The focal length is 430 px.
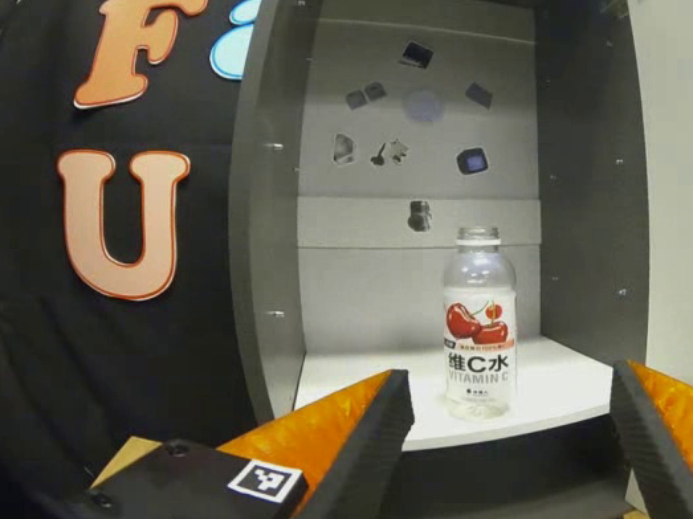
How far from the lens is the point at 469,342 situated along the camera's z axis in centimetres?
34.4

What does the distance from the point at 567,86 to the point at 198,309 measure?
0.76m

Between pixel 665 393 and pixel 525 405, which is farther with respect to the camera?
pixel 525 405

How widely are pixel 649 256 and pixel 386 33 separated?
21.20 inches

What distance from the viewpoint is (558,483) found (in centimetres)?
45.7

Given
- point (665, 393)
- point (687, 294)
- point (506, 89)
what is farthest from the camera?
point (506, 89)

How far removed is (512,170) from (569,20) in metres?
0.28

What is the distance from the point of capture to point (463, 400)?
0.36 metres

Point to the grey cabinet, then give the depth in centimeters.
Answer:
(269,228), 37.7 centimeters

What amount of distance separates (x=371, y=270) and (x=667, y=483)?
0.56m

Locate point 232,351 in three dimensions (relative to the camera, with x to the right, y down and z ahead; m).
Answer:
(-0.226, 0.199, 0.777)

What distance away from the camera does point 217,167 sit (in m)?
0.74

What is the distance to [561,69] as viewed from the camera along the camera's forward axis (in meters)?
0.49

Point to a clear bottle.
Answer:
(479, 321)

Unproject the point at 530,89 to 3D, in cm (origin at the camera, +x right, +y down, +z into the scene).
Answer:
(29.0, -31.6, 58.9)

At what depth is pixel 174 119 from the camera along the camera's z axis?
74.0 centimetres

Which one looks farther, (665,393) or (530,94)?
(530,94)

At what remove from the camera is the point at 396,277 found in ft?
2.04

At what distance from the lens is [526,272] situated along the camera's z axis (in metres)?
0.62
